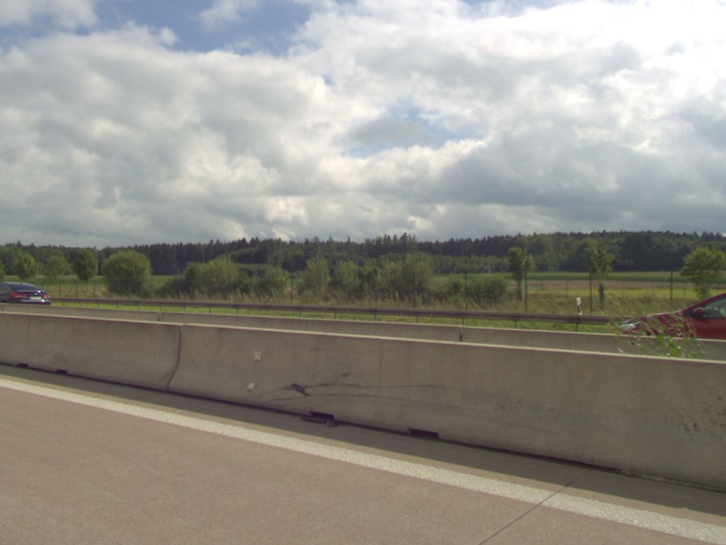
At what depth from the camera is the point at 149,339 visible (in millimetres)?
8681

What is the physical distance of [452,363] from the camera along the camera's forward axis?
6211 mm

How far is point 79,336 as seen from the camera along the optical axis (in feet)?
31.5

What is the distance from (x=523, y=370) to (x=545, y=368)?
0.21 meters

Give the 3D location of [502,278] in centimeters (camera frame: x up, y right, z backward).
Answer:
(-58, 1495, -7742)

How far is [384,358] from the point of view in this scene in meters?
6.60

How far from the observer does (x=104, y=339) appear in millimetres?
9232

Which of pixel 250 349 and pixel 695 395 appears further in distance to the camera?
pixel 250 349

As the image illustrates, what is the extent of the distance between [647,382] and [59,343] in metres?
8.08

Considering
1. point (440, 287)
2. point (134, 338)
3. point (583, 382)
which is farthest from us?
point (440, 287)

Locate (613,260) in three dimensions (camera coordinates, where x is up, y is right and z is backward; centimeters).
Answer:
(125, 2427, -7099)

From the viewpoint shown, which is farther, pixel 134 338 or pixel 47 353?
pixel 47 353

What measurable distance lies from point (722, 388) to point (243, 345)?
4633 mm

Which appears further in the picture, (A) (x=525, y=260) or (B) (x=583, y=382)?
(A) (x=525, y=260)

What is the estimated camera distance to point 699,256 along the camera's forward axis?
216ft

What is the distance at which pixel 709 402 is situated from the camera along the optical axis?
200 inches

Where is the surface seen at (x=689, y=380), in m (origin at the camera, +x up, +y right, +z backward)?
(-0.74, 2.28, -5.19)

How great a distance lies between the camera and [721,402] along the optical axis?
5026 mm

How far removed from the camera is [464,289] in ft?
249

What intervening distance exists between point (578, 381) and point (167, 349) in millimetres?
5004

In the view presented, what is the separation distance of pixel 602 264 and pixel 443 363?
68226 mm

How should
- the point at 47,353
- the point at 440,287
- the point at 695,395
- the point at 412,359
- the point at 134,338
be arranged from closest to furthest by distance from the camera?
the point at 695,395 → the point at 412,359 → the point at 134,338 → the point at 47,353 → the point at 440,287

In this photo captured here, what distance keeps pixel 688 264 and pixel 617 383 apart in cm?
6701
